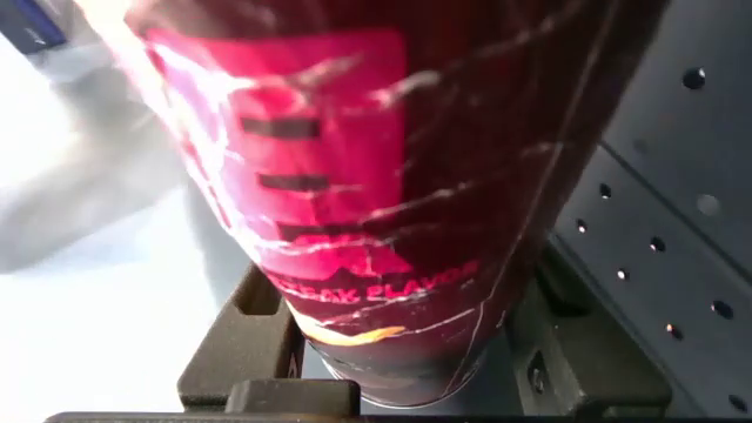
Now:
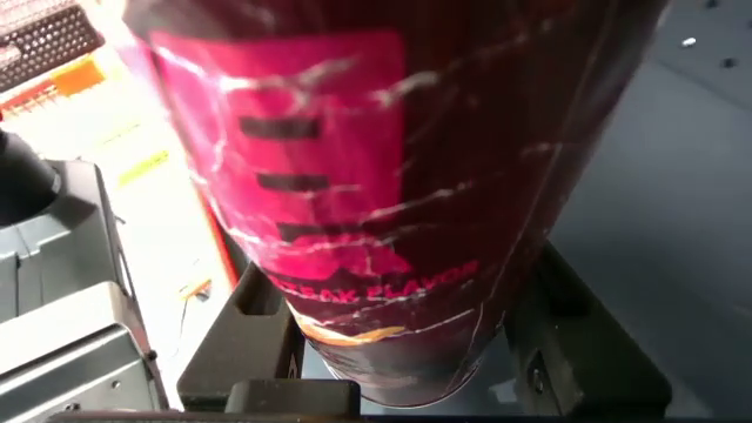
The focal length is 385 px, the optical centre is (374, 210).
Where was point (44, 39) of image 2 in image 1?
out of view
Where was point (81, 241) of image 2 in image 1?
out of view
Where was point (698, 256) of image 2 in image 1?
out of view
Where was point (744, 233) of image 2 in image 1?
out of view
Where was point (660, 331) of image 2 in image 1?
out of view
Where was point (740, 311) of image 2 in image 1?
out of view
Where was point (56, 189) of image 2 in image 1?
out of view
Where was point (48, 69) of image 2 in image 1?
out of view
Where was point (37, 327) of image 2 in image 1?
out of view
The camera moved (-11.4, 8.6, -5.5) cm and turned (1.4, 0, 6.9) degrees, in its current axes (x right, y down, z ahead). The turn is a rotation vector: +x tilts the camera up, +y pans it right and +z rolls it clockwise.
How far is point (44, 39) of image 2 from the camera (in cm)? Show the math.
Same point in image 1: out of view, so can't triangulate
Depth ≈ 54.5 cm
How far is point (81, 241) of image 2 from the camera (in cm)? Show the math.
Same point in image 1: out of view, so can't triangulate
Depth ≈ 37.7 cm
